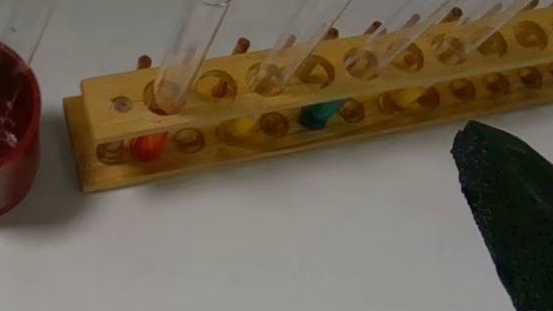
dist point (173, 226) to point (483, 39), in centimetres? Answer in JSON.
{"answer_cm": 21.6}
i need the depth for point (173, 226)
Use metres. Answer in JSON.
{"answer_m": 0.403}
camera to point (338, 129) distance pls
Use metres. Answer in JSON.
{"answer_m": 0.452}
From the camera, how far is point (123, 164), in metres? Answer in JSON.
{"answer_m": 0.391}
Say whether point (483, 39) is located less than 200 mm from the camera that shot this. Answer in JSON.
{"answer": false}
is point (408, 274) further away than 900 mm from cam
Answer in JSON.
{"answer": false}
